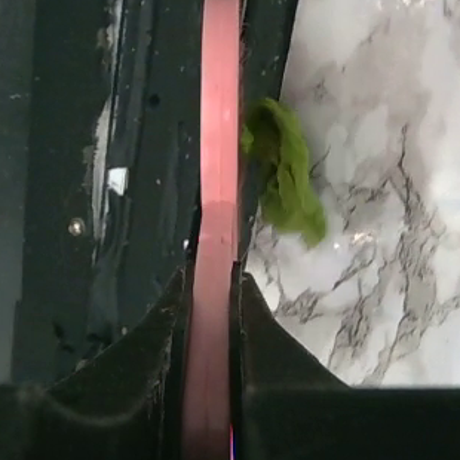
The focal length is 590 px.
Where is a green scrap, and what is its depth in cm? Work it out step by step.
Position in the image: (273, 140)
Endpoints: (260, 99), (300, 233)
Size in the image = √((300 − 260)² + (233 − 99)²) = 140 px
True size ≈ 6.4 cm
Distance = focal length × true size ÷ size in the image = 590 × 6.4 ÷ 140 = 27.0 cm
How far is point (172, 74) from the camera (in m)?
0.300
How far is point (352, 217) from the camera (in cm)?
26.7
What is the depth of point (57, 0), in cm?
32.3
